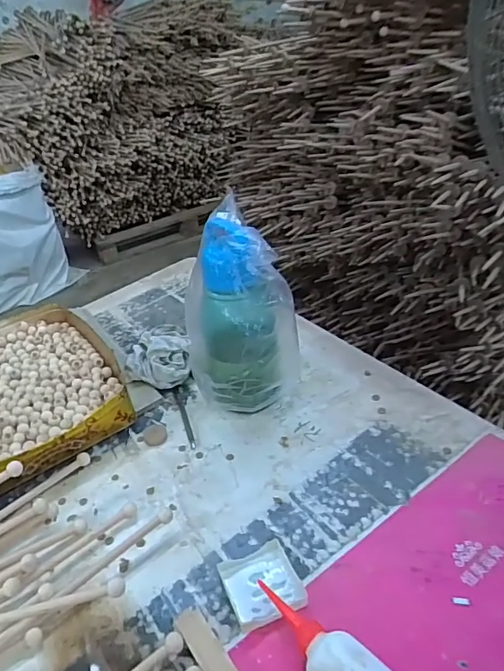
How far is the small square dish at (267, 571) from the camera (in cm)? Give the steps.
Edge pixels: (249, 554), (278, 619)
Actual size ≈ 7.6 cm
Size in the image = √((278 − 249)² + (619 − 554)²) = 71 px
Focal length ≈ 490 px
Depth = focal length × actual size ÷ size in the image = 490 × 7.6 ÷ 71 = 52.5 cm
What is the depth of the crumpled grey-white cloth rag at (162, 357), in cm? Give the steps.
Edge pixels: (125, 362), (189, 362)
Actual size ≈ 11.2 cm
Size in the image = 189 − 125 = 64 px
Depth = focal length × actual size ÷ size in the image = 490 × 11.2 ÷ 64 = 85.8 cm
